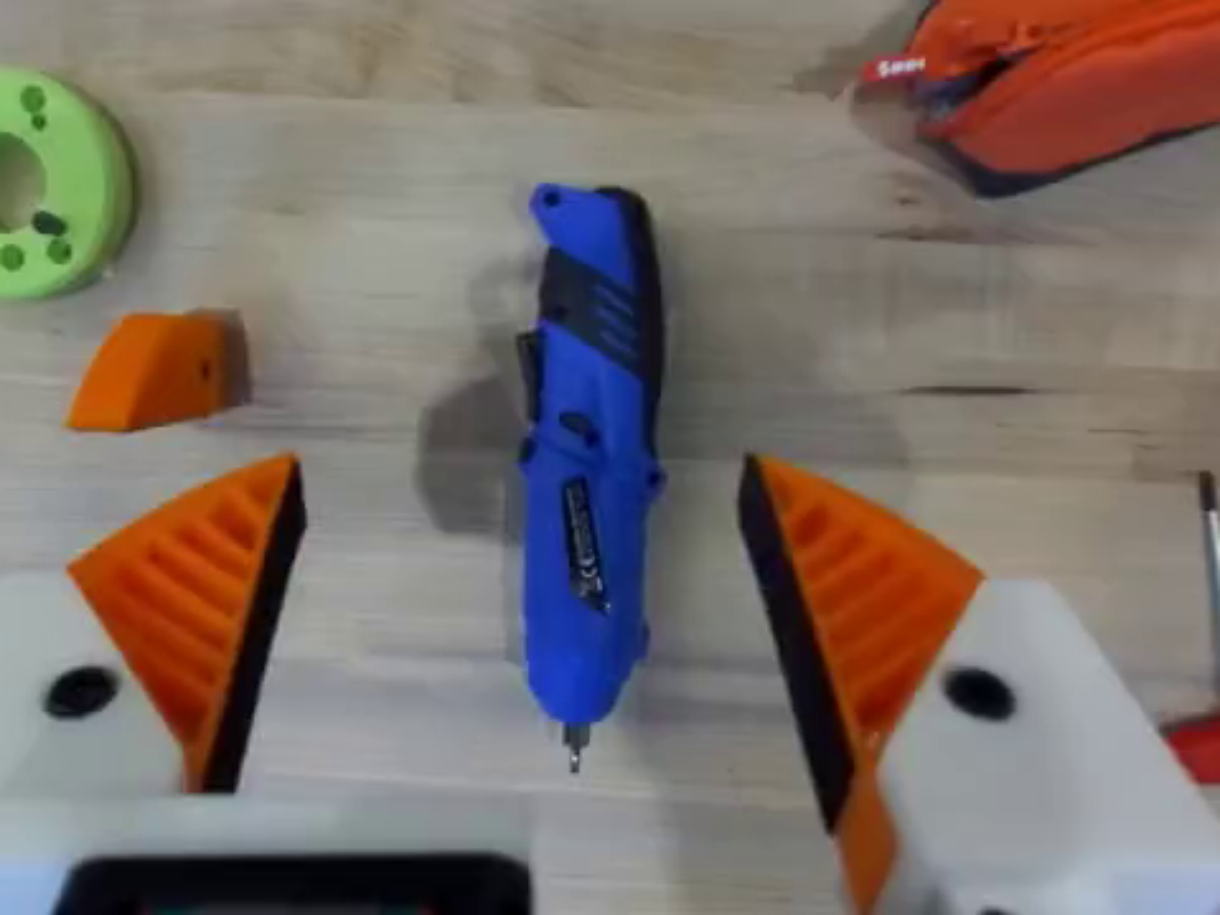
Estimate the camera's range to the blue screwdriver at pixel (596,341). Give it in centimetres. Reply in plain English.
The distance between the lens and the blue screwdriver at pixel (596,341) is 33.7 cm.
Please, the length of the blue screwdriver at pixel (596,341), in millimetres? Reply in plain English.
The physical length of the blue screwdriver at pixel (596,341) comes to roughly 199 mm.
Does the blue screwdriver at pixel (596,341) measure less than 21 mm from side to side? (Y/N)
N
